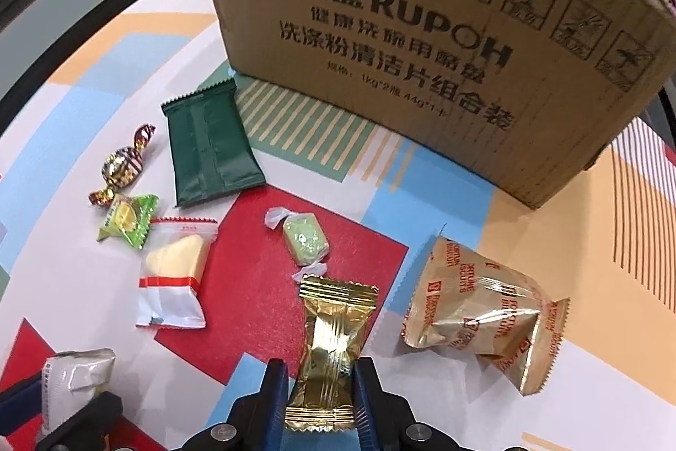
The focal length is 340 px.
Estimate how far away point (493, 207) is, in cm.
18.2
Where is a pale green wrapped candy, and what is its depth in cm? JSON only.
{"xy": [304, 240], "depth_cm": 16.6}
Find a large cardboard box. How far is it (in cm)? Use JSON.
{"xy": [425, 34], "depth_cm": 11.7}
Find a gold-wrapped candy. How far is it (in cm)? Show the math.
Position in the image: (334, 338)
Opposite edges: (323, 433), (339, 280)
Apparent size = √((339 - 323)² + (433 - 280)²) = 154 px
Physical size ≈ 5.8 cm
Distance = focal length × physical size / apparent size = 340 × 5.8 / 154 = 12.8 cm
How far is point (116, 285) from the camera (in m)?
0.17
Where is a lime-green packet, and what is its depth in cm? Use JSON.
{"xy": [128, 219], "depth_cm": 16.7}
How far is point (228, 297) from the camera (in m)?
0.17
